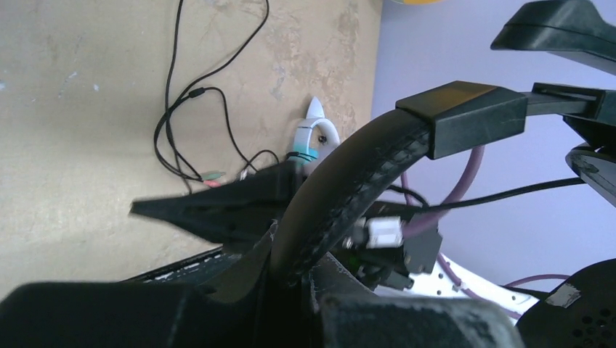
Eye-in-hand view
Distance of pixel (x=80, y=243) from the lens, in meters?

0.340m or so.

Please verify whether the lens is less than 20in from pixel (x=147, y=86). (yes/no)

yes

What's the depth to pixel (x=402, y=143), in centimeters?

I'd estimate 7.8cm.

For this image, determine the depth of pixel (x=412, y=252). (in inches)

It's about 9.5in away.

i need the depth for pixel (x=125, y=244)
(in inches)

Looks like 14.9in.

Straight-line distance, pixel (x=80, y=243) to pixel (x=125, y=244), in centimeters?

The distance is about 4.8cm.

